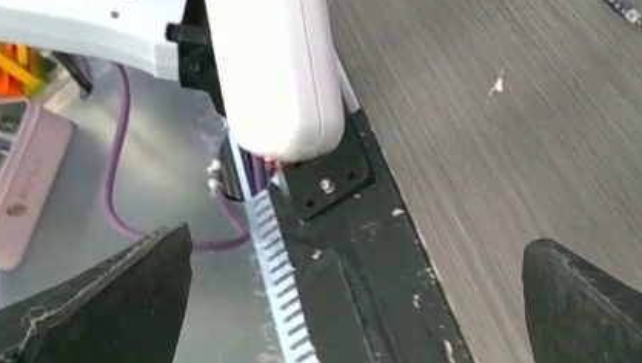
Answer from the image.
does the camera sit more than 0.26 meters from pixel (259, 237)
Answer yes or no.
Yes.
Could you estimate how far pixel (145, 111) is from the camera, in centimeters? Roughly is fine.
71
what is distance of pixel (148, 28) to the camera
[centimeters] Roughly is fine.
44
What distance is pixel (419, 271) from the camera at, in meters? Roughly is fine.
0.45
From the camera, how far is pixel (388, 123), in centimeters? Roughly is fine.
51
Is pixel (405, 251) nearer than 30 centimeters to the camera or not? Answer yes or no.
No.
